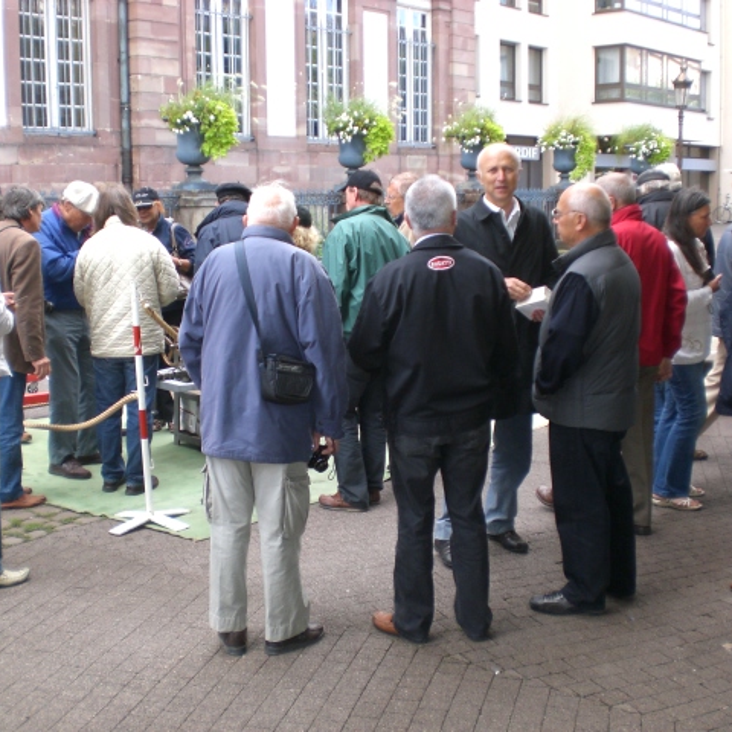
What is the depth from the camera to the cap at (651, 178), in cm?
640.6
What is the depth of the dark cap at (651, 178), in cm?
640.6
